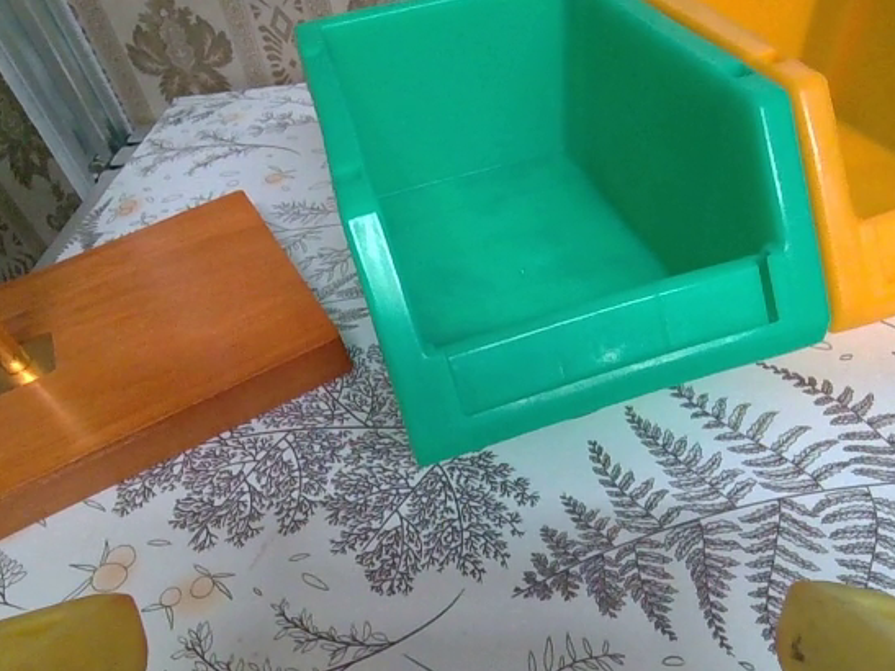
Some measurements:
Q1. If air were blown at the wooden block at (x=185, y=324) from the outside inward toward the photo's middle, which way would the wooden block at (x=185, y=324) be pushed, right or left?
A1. right

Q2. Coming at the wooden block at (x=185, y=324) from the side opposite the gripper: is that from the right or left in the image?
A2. left

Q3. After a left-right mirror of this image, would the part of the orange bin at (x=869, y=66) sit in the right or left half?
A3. left

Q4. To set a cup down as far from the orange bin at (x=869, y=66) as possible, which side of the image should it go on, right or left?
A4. left

